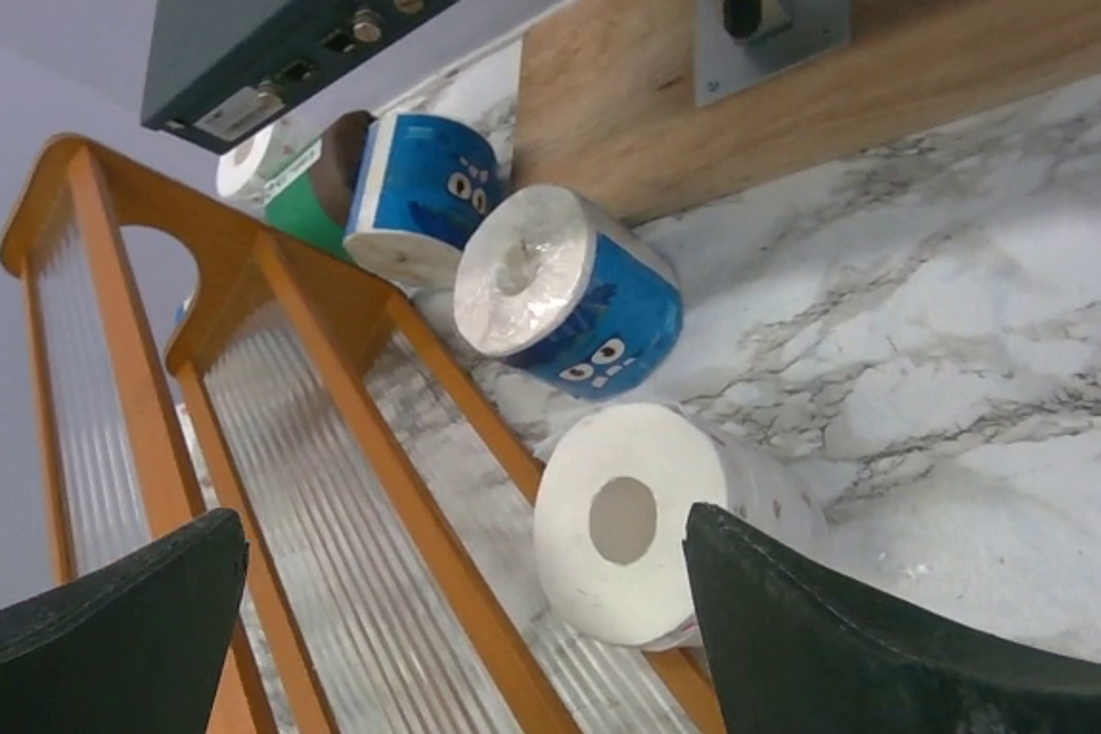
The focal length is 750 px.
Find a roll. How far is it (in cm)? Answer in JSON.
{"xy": [630, 468], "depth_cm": 34.8}
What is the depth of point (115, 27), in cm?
74.8
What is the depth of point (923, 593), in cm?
35.4
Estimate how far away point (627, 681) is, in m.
0.45
